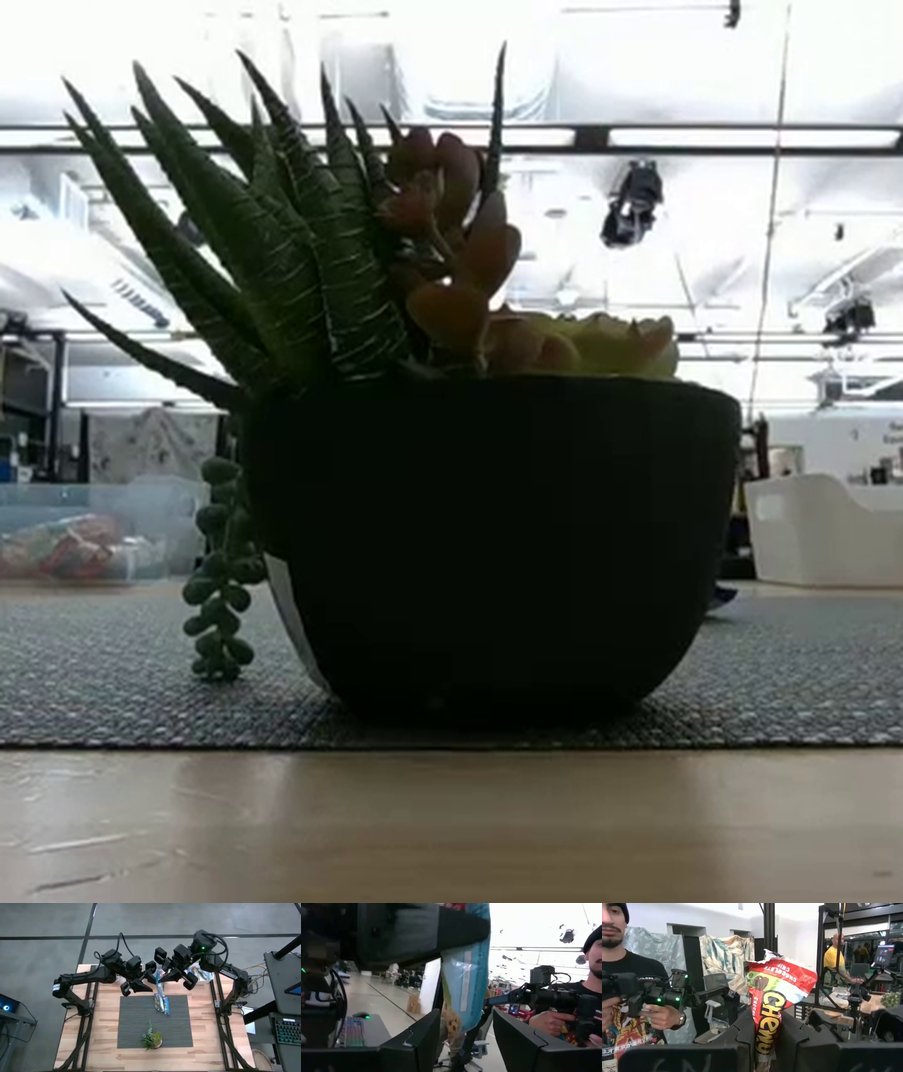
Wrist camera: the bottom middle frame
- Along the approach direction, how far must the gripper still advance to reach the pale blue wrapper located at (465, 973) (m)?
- 0.008 meters
